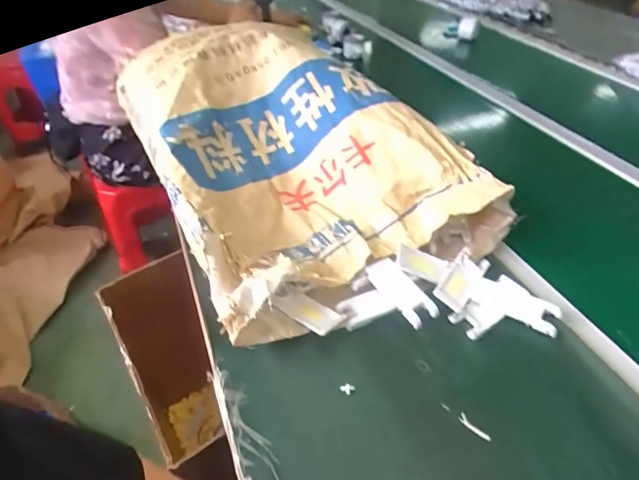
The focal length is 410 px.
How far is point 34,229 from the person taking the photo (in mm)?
1990

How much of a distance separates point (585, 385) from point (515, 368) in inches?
2.70

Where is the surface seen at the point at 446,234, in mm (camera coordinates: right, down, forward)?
(194, -8, 629)

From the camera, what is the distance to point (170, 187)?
22.89 inches

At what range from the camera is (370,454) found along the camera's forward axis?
42.6cm

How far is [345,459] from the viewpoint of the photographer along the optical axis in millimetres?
421

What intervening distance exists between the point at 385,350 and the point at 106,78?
106.2cm

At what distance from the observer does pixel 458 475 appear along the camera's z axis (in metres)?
0.41

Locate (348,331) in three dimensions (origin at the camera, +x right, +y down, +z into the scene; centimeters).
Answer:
(3.6, 11.3, 50.7)

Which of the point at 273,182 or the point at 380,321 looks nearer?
the point at 380,321

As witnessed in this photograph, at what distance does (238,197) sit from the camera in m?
0.63

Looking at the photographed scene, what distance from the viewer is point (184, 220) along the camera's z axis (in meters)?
0.56

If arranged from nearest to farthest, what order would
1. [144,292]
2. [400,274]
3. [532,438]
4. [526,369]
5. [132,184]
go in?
[532,438], [526,369], [400,274], [144,292], [132,184]

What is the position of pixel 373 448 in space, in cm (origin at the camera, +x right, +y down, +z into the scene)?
(5.7, 21.7, 42.8)

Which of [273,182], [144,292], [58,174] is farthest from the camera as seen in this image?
[58,174]

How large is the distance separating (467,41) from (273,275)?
127.6cm

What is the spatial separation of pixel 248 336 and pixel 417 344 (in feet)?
0.67

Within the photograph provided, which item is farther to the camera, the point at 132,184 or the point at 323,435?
the point at 132,184

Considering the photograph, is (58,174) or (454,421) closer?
(454,421)

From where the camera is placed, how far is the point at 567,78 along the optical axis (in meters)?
1.43

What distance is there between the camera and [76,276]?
1.76m

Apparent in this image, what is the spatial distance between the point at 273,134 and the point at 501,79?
1.08 meters

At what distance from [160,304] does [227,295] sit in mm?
740
